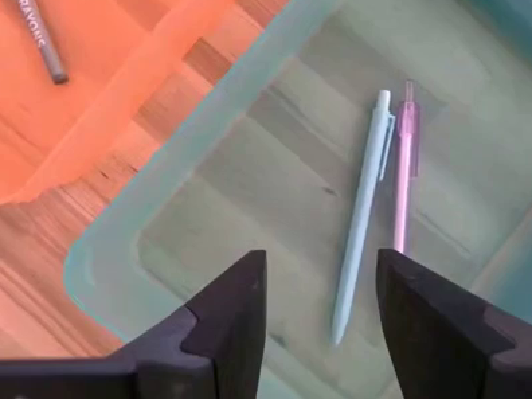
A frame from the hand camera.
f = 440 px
If the grey crayon at pixel [30, 15] were knocked straight sideways toward the closer of the photo's left and right edges, which edge would it head for, right or left?
Left.
If a pointer landed on the light blue pen at pixel [362, 206] when it was meant for the grey crayon at pixel [30, 15], which direction would correct it, left or right?
Left.
